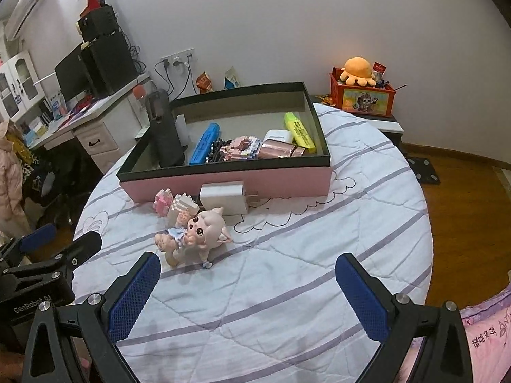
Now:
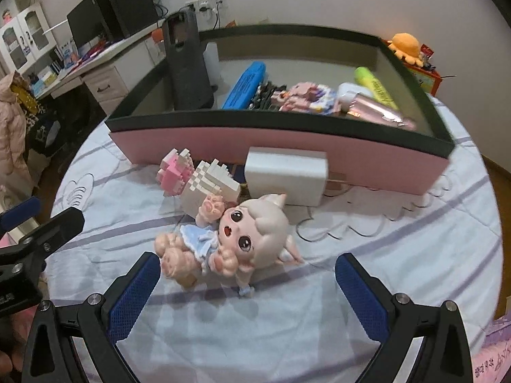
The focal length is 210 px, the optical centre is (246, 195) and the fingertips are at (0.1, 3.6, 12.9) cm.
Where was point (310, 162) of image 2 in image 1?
[233, 187]
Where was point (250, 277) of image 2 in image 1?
[207, 255]
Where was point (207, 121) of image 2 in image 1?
[178, 173]
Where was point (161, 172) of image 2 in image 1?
[155, 202]
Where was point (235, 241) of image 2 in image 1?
[194, 231]
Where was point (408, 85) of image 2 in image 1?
[314, 121]
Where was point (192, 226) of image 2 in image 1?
[174, 229]
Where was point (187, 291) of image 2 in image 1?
[173, 268]
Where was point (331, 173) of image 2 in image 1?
[248, 192]
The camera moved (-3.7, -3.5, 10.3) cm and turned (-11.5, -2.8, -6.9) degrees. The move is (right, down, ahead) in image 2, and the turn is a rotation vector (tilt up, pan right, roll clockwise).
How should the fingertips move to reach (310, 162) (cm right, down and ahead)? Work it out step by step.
Match in image 1: (233, 187)
Lens distortion: small
Corrected for the turn = (233, 187) rotated by (11.5, 2.8, 6.9) degrees = (247, 143)
Disparity in x = 247 - 310 = -63 px
Pixels from centre = 247 - 246 = 1 px
Depth = (focal length * move right - pixels from centre * move ahead) / disparity = (210 * (-3.7) - 1 * 10.3) / (-63) = (-777 - 10.3) / (-63) = -787.3 / (-63) = 12.5 cm
Right of the camera ~ 4.0 cm
Down from the camera ~ -2.1 cm
From the fingertips = (right, down, depth) - fingertips = (4.0, -2.1, 12.5) - (0.1, 3.6, 12.9) = (3.9, -5.7, -0.4) cm
Is that point where the fingertips would close? no
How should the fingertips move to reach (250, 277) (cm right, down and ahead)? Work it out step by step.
Match in image 1: (207, 255)
Lens distortion: small
Corrected for the turn = (207, 255) rotated by (11.5, 2.8, 6.9) degrees = (215, 207)
Disparity in y = 207 - 277 = -70 px
Pixels from centre = 207 - 195 = 12 px
Depth = (focal length * move down - pixels from centre * move ahead) / disparity = (210 * (-3.5) - 12 * 10.3) / (-70) = (-735 - 123.6) / (-70) = -858.6 / (-70) = 12.3 cm
Right of the camera ~ 0.2 cm
Down from the camera ~ 5.1 cm
From the fingertips = (right, down, depth) - fingertips = (0.2, 5.1, 12.3) - (0.1, 3.6, 12.9) = (0.1, 1.5, -0.6) cm
Is that point where the fingertips would close? maybe
